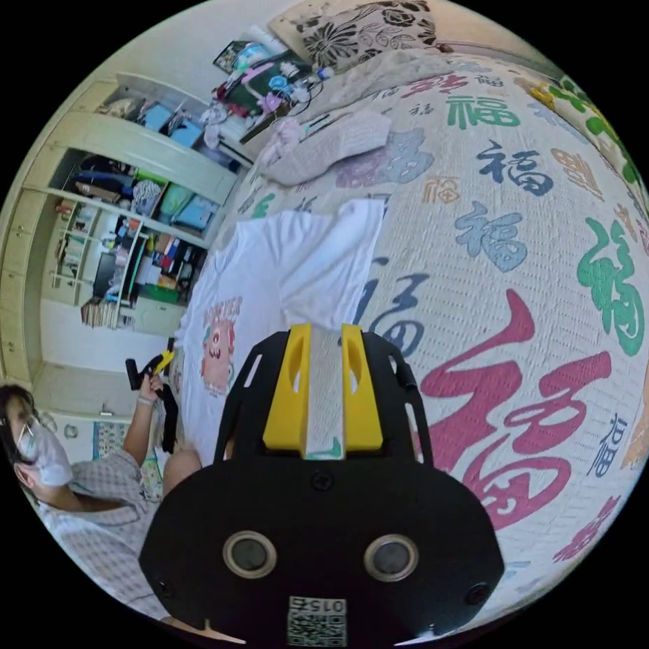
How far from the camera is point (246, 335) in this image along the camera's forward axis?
353 mm

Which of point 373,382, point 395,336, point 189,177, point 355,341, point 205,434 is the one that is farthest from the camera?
point 189,177

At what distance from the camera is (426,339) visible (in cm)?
17.1

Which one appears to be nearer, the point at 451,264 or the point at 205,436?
the point at 451,264

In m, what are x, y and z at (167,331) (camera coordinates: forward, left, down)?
(1.817, 1.813, 0.067)

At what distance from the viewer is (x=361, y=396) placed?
73 millimetres

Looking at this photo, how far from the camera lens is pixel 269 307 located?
32.4 cm

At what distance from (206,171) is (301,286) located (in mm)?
2196

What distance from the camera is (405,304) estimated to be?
7.54 inches

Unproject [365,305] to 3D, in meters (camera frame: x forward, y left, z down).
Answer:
(0.219, -0.047, -0.023)

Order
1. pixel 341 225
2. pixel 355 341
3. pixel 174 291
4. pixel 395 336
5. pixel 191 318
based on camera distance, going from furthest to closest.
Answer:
pixel 174 291 > pixel 191 318 > pixel 341 225 > pixel 395 336 > pixel 355 341

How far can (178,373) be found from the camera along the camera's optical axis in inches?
24.63

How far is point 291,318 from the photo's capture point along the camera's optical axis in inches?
11.21

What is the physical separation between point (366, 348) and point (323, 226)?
26.0 centimetres

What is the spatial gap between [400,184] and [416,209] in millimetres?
59

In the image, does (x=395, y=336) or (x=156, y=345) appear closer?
(x=395, y=336)

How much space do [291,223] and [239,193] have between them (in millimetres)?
489

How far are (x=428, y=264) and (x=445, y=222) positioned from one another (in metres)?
0.06

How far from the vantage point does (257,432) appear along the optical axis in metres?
0.06

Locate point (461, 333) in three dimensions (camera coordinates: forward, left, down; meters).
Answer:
(0.153, -0.126, 0.008)

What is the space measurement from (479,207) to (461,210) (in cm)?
2.4

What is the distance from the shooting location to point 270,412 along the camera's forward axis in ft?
0.22
